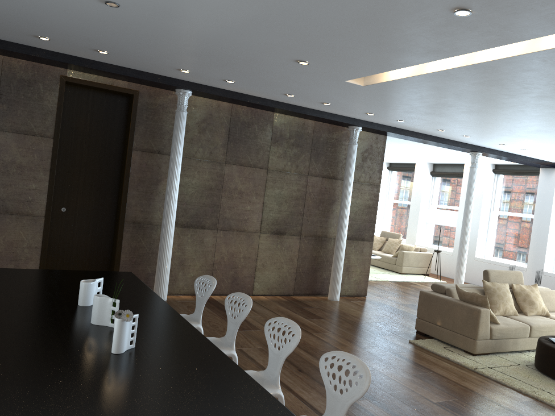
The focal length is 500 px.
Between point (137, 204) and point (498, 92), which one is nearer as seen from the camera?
point (498, 92)

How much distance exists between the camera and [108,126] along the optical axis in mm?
6916

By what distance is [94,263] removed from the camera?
6990mm

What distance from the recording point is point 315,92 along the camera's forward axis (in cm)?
646

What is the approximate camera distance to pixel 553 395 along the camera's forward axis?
492 centimetres

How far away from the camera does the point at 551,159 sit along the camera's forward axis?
10154mm

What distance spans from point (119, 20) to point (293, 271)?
4.99 metres

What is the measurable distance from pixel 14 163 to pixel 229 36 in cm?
343

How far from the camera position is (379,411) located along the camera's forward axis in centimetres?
412

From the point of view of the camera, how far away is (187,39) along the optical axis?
4737 mm

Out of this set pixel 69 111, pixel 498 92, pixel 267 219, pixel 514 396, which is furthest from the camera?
pixel 267 219

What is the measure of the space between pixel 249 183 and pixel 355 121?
199 cm

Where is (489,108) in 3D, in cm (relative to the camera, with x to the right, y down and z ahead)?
(257, -121, 611)

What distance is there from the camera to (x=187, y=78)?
652cm

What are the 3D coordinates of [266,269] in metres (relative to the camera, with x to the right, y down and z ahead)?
(-0.18, 0.97, 8.03)

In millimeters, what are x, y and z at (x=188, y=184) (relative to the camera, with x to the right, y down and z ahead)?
(-1286, -341, 7290)

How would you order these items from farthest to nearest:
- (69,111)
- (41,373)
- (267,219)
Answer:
(267,219)
(69,111)
(41,373)

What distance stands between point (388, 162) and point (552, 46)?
466 inches

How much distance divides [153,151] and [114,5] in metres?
3.15

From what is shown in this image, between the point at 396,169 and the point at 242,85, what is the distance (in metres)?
9.78

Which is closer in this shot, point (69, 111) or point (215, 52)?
point (215, 52)

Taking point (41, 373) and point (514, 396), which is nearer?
point (41, 373)

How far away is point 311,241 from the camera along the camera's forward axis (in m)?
8.39
